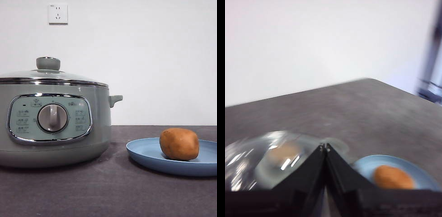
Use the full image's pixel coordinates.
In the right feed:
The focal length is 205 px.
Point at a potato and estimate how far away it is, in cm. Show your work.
Pixel: (393, 176)
Edge pixels: (372, 176), (410, 177)
Apparent span = √((410 − 372)² + (177 − 176)²) = 38 px
Physical span ≈ 8.0 cm
Distance from the camera = focal length × physical span / apparent span = 205 × 8.0 / 38 = 43.2 cm
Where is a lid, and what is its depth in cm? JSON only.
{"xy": [235, 162], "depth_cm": 34.1}
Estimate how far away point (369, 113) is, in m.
0.807
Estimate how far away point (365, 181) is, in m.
0.085
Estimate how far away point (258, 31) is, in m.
0.712
